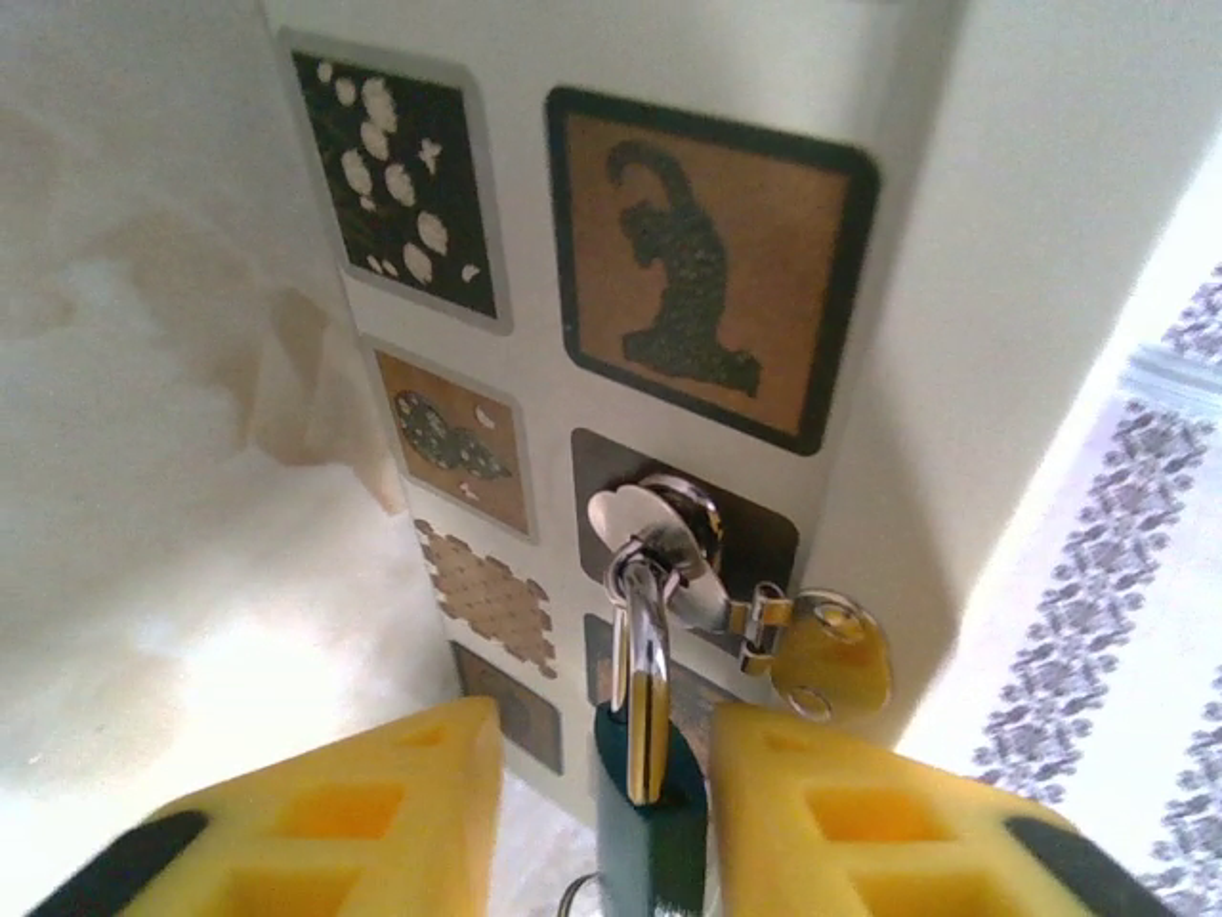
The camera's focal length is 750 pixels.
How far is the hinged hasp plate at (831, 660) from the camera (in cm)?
8.6
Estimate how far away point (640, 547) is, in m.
0.089
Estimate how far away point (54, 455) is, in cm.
7.7
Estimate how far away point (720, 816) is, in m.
0.086
